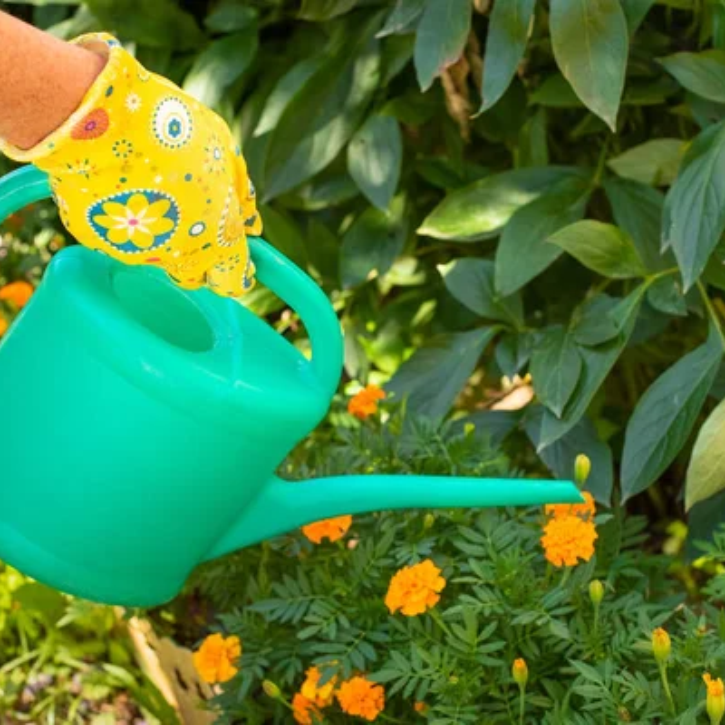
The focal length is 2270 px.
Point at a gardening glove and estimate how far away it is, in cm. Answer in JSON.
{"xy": [151, 176], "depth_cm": 110.2}
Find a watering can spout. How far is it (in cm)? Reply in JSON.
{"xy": [379, 497], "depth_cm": 123.2}
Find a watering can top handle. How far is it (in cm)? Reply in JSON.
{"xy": [38, 189], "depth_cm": 120.2}
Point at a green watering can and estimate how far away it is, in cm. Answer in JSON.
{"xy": [140, 423], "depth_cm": 117.7}
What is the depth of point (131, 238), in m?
1.122
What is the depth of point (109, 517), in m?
1.207
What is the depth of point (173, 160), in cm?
110.3
